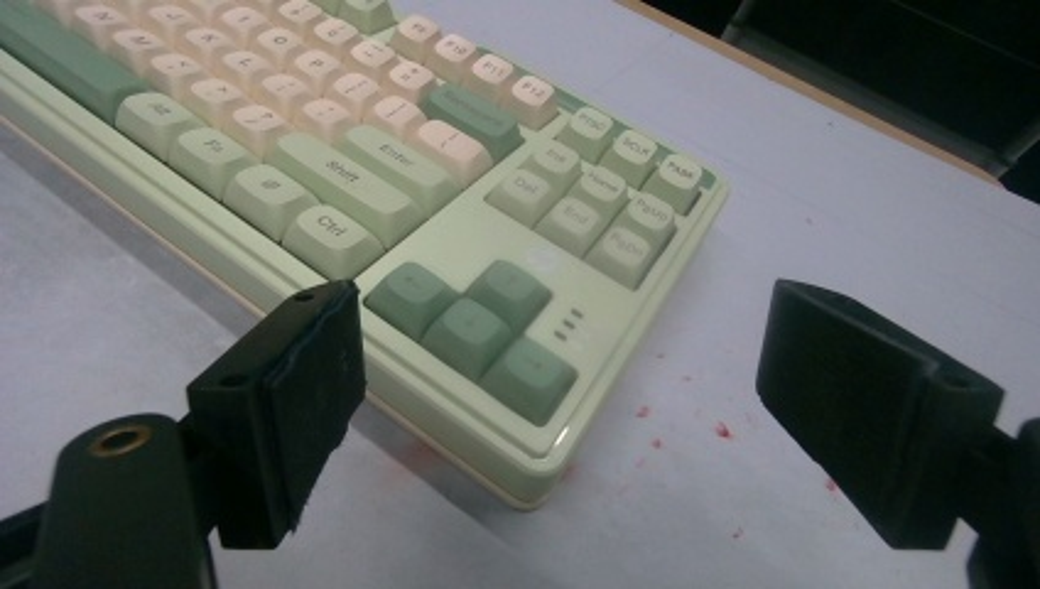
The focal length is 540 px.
[request] the Ctrl key at (x=329, y=241) broader than 4 centimetres
True or false?
[reply] False.
